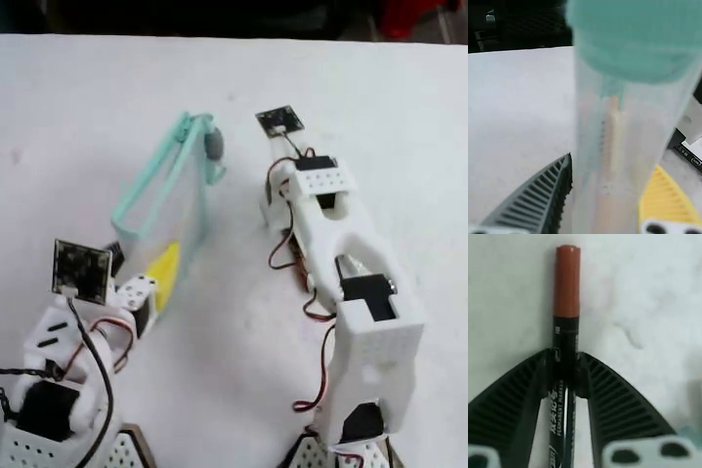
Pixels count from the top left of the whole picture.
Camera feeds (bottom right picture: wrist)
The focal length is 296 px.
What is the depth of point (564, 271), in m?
0.122
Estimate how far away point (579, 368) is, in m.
0.119
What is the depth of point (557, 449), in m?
0.136
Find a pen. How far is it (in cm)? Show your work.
Location: (568, 283)
Edge pixels: (553, 359), (577, 360)
Size in pixels = sqrt((577 - 553)**2 + (360 - 359)**2) = 24 px
True size ~ 1.0 cm
Depth = focal length * true size / size in pixels = 296 * 1.0 / 24 = 12.3 cm
